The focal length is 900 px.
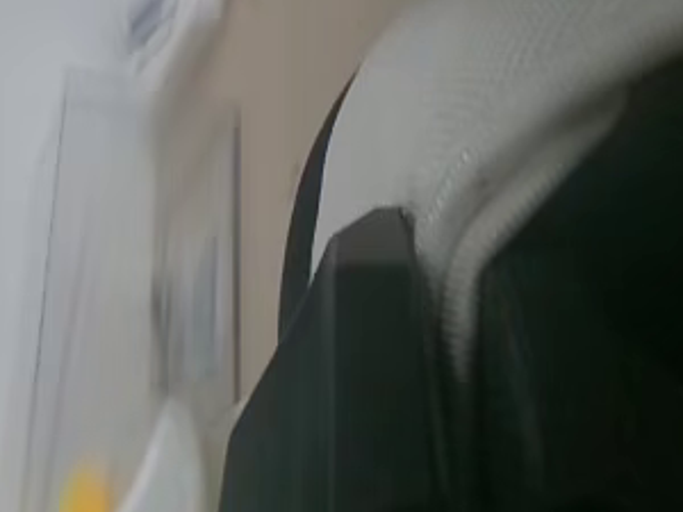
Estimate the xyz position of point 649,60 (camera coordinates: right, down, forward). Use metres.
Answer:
(0.027, -0.017, 0.078)

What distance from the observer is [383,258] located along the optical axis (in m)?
0.076

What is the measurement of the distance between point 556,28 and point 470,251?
0.083ft

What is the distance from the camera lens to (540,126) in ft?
0.252

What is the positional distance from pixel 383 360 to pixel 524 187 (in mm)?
21

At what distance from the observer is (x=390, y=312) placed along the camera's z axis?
0.234 feet

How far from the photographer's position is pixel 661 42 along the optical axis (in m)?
0.077

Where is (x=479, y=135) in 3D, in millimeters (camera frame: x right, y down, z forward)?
(13, -11, 81)

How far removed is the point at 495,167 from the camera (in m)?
0.078

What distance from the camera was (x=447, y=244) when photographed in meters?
0.080

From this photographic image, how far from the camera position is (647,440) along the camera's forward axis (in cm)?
6.4

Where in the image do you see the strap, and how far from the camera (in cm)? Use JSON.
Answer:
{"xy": [645, 39], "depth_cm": 7.7}

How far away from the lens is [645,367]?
6.6cm
